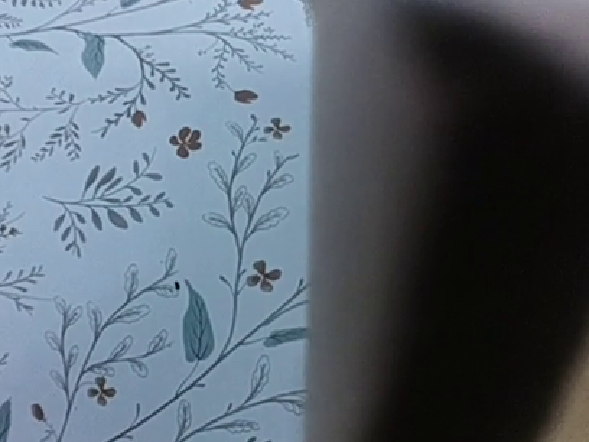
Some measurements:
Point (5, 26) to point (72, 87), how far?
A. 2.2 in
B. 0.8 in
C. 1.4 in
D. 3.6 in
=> D
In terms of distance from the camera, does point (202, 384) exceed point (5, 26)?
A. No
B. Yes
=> A
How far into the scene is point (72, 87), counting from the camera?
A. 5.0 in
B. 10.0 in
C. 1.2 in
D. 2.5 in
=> B
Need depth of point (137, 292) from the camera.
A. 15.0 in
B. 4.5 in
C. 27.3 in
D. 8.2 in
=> D
